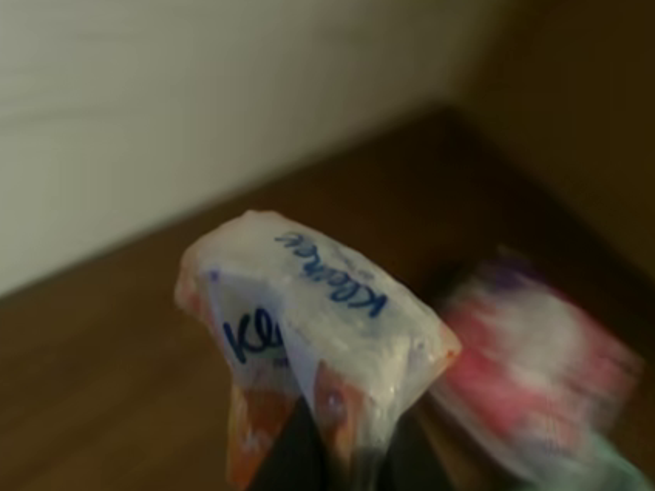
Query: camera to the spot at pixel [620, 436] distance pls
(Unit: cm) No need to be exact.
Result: Close to 39cm.
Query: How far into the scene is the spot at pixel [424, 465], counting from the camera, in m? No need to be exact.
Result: Around 0.07m.
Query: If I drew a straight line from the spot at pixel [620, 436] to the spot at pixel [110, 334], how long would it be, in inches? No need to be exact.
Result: About 15in apart.
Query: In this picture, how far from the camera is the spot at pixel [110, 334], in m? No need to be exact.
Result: I'd estimate 0.34m.
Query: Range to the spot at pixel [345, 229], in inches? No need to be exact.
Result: The spot at pixel [345, 229] sits about 17in away.
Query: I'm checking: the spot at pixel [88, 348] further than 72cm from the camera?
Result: No.
